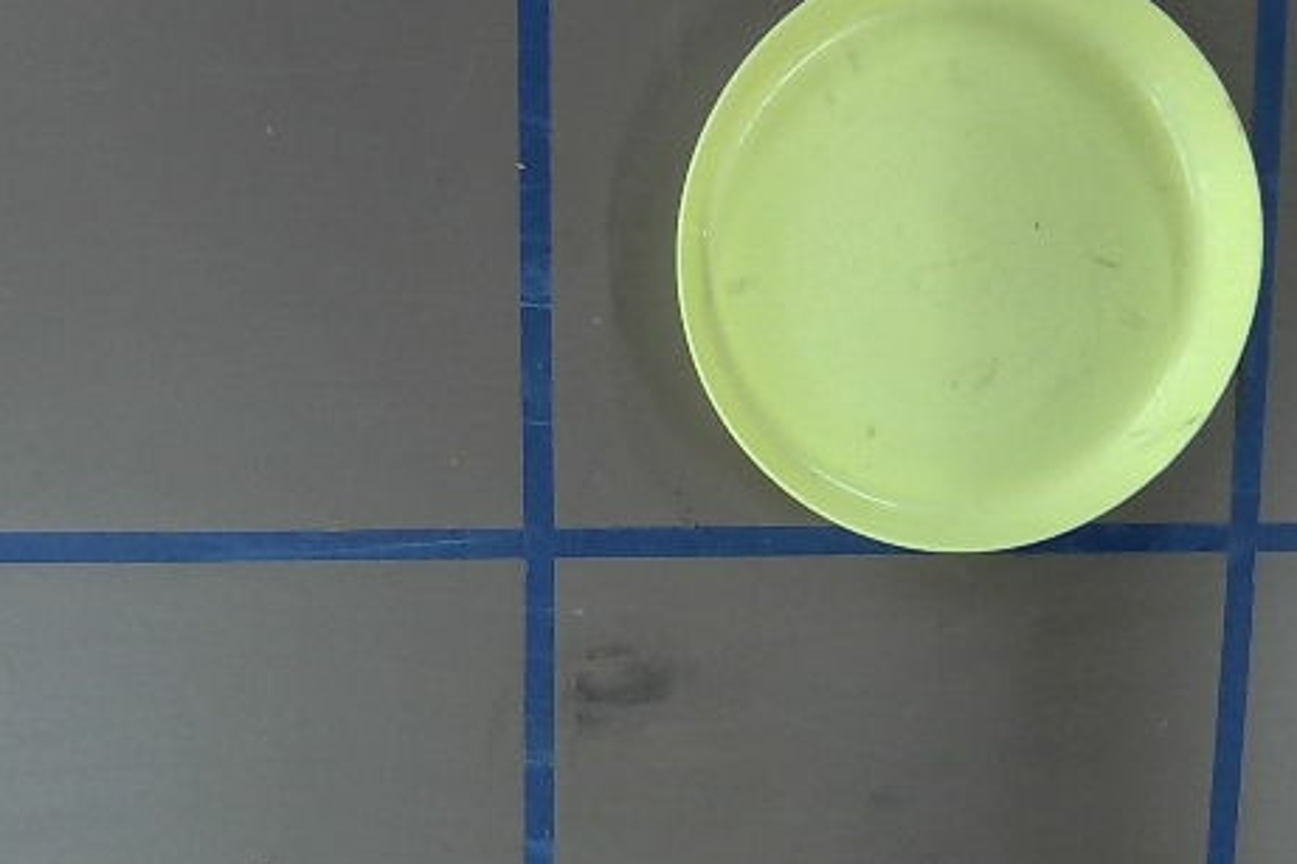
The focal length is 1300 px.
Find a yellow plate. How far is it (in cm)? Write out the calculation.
Position in the image: (969, 215)
Opposite edges: (679, 247), (1259, 247)
Size in the image = 1259 - 679 = 580 px
Actual size ≈ 18.3 cm
Distance = focal length · actual size / size in the image = 1300 · 18.3 / 580 = 41.0 cm
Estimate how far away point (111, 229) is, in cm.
41.0
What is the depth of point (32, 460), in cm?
41.9
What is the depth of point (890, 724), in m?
0.443
